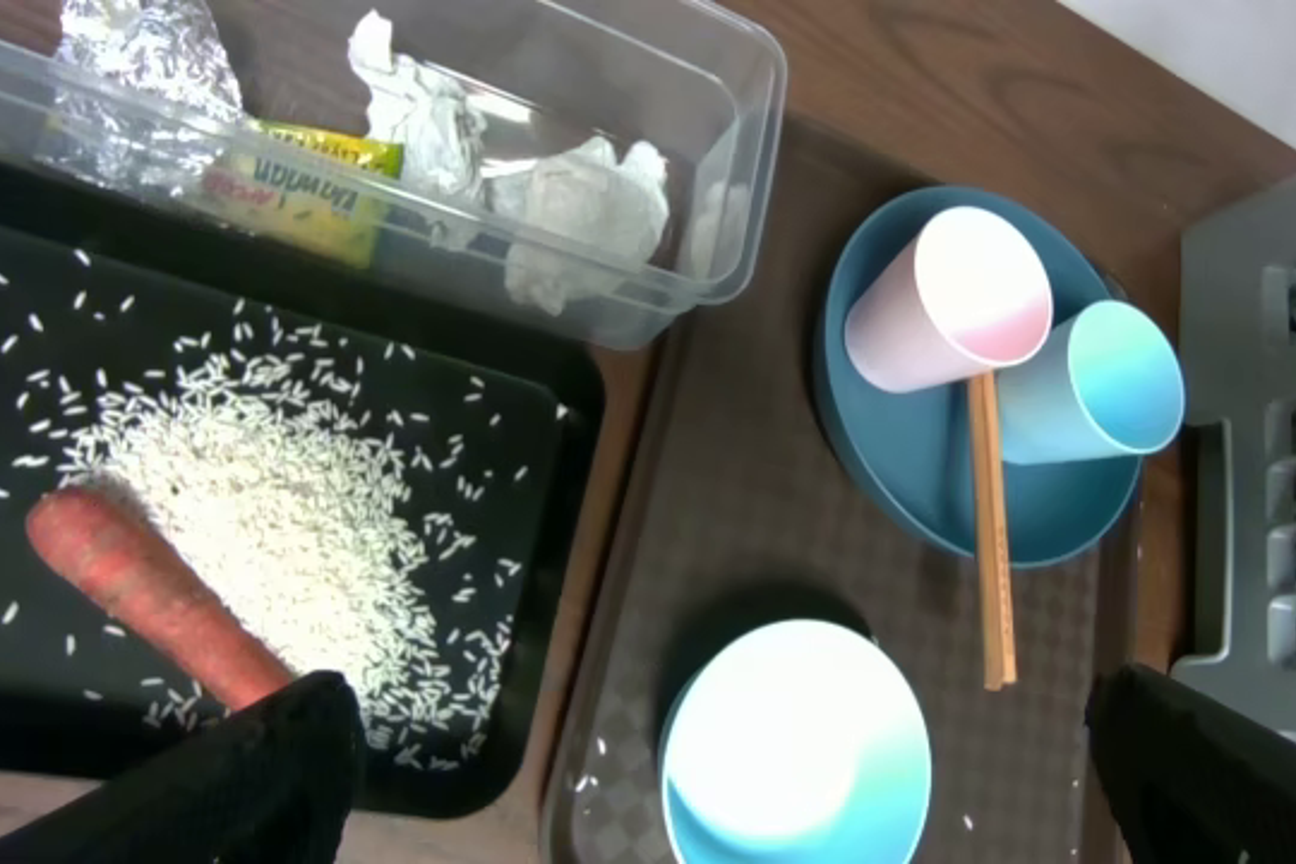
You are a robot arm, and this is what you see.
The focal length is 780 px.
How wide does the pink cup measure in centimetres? 9.5 cm
